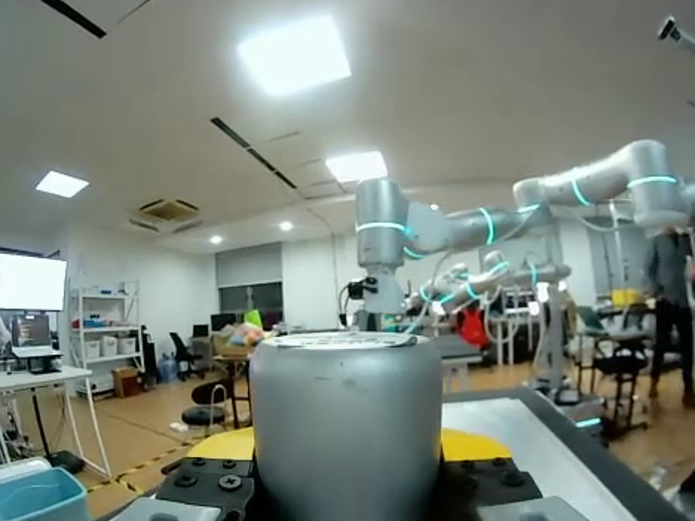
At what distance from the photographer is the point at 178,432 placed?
225.2 centimetres

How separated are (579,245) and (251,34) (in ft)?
17.327

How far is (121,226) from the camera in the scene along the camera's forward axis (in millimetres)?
3963

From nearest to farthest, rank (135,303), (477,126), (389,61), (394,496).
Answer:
(394,496) → (389,61) → (477,126) → (135,303)

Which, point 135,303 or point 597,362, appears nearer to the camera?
point 597,362

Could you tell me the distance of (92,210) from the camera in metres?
3.167

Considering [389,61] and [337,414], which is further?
[389,61]

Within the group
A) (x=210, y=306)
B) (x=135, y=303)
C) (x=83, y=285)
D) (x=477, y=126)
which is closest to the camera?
(x=477, y=126)

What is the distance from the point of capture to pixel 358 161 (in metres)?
3.266

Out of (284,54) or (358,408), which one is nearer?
(358,408)

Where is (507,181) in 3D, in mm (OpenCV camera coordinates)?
(2122, -1110, 3760)

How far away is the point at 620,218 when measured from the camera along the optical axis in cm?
335.1

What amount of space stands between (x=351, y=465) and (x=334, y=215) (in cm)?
469.5

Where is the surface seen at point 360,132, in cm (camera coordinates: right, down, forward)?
(11.1, -119.6, 276.6)

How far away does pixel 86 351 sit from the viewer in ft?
9.783

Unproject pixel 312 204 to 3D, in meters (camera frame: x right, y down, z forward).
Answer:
(-0.483, -0.789, 4.315)

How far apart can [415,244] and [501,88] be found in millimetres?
2210

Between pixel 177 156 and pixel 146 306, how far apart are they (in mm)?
3022

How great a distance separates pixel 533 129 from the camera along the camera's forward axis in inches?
99.45

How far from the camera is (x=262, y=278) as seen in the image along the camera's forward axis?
5.499 m

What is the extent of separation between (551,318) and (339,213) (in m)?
3.332

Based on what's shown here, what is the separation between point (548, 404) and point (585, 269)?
4.957 metres

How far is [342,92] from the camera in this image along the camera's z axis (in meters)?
2.173
